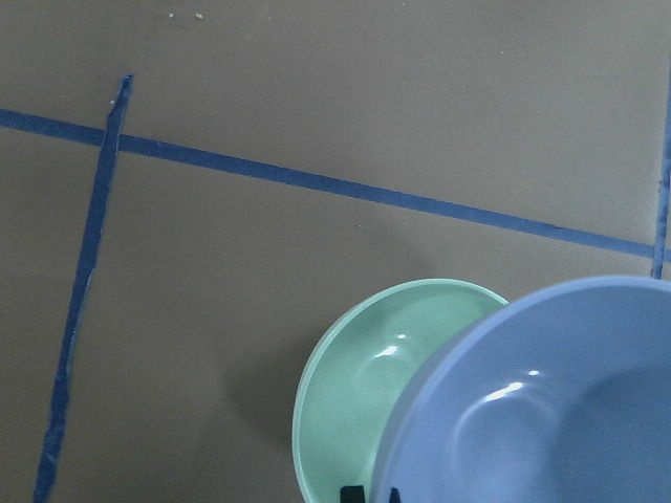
From where the picture was taken, point (89, 466) is about 27 cm away.
Between the green bowl located at (362, 389) and the blue bowl located at (556, 398), the greater distance from the camera belongs to the green bowl.
Seen from the camera, point (654, 62) lies at a depth of 37 cm.
Measured from the camera, the closer of point (515, 149) and point (210, 201) is point (210, 201).
Point (513, 55) appears at a camera distance of 34 cm.
Point (241, 238) has a depth from the camera of 29 cm.
Point (517, 21) sits 34 cm from the camera.
